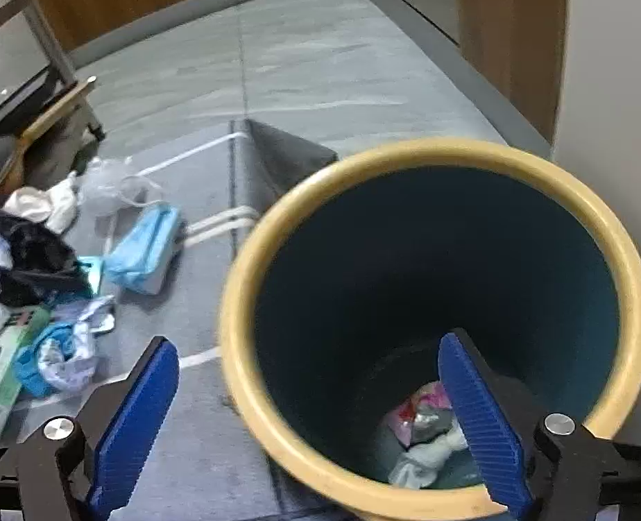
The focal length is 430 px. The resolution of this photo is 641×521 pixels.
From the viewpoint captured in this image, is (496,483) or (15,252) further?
(15,252)

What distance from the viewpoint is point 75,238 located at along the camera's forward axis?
0.398m

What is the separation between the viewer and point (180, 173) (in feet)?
1.365

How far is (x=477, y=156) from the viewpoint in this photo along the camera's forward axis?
0.968ft

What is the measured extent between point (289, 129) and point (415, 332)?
54.5 cm

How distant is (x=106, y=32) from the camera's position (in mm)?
1436

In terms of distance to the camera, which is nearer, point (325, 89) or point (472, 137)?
point (472, 137)

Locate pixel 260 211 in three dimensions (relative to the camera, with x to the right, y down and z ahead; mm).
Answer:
(-53, -43, 374)

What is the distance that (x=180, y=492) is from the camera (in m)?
0.220

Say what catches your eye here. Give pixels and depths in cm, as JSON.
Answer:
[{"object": "blue face mask", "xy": [143, 247], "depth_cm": 31.8}, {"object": "tiled floor", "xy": [311, 62], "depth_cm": 99.7}, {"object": "grey mat", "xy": [198, 438], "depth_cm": 24.1}, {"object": "flat green-and-white box", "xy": [2, 379], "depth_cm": 26.2}]

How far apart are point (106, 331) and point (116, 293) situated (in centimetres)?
3.7

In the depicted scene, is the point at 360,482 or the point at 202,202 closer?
the point at 360,482

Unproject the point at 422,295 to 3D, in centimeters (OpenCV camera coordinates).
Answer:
(10.1, 3.6, 41.6)

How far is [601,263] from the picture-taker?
0.768 feet

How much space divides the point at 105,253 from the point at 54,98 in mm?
615

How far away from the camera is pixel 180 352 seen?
0.284 m

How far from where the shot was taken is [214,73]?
108.8cm

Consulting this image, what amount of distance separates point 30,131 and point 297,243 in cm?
70.5
